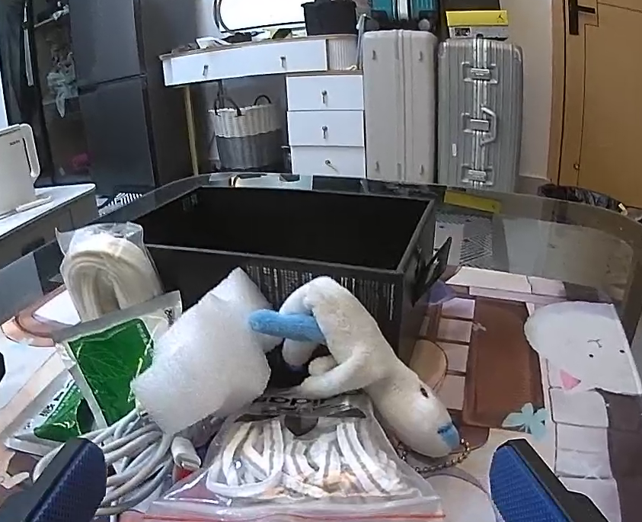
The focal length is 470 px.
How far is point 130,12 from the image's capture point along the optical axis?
1955 millimetres

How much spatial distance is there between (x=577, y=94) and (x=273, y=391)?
237.1 cm

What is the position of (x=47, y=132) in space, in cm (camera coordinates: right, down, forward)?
(-171.1, -86.7, 253.1)

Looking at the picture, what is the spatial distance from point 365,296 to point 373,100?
1803 mm

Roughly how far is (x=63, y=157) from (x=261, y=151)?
1.385 m

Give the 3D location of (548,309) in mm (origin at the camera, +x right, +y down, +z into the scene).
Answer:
(164, 31, 308)

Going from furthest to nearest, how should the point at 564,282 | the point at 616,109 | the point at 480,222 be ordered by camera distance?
the point at 616,109 → the point at 480,222 → the point at 564,282

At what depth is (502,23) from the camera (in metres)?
1.649

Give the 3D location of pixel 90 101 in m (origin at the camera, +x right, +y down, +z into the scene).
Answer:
(-1.252, -0.913, 2.259)

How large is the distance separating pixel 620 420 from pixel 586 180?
2329 mm

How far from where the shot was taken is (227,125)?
2125 millimetres

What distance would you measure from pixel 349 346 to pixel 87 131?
2.663 meters

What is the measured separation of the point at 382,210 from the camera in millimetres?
308

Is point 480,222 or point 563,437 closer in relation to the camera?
point 563,437

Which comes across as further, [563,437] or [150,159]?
[150,159]

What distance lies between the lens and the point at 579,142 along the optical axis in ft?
6.750

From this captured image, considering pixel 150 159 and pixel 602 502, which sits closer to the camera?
pixel 602 502

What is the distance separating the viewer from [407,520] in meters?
0.101

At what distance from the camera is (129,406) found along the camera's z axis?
194mm

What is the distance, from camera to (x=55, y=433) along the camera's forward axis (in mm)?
187

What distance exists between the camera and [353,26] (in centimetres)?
185.9

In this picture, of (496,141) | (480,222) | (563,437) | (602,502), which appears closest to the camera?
(602,502)

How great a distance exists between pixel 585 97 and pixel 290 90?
4.702 feet
